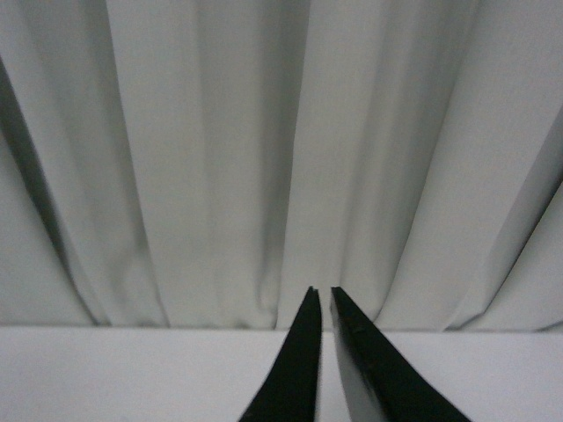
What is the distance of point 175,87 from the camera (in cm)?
25.0

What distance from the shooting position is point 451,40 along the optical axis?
0.245 m

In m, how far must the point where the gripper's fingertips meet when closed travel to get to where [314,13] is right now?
0.202

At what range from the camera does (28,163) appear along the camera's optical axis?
0.323 m

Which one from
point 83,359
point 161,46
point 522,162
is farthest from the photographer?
point 83,359

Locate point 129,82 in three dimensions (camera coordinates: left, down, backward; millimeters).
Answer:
(107, -94, -246)

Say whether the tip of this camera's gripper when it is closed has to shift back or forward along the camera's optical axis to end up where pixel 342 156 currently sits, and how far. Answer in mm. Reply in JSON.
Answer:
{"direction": "forward", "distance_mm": 180}

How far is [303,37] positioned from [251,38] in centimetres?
3.8

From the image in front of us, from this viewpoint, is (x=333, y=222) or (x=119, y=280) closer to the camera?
(x=333, y=222)

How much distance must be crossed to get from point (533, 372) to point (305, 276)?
1.088 feet

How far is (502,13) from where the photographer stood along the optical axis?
0.749 ft

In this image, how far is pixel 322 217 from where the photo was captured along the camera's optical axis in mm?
317

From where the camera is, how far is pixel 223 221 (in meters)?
0.331

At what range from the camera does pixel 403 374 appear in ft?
0.216

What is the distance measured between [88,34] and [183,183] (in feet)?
0.412

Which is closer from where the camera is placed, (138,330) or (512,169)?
(512,169)

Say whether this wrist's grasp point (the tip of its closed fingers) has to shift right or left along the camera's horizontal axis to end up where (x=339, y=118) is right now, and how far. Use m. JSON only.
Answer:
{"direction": "right", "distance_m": 0.036}

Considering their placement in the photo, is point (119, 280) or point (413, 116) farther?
point (119, 280)

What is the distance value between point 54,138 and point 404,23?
0.921 feet

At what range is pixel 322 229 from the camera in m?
0.325

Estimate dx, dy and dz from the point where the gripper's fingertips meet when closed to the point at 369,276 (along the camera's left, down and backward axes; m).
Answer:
(-0.089, 0.045, -0.284)

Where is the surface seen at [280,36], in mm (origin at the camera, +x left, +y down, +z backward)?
(1, -127, -247)

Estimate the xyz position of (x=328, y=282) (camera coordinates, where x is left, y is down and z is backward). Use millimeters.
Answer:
(-50, 72, -372)

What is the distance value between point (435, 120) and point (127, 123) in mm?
242

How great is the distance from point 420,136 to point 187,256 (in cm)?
24.4

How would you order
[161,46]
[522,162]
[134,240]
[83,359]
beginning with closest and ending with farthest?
[161,46] → [522,162] → [134,240] → [83,359]

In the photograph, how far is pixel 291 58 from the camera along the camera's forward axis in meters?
0.258
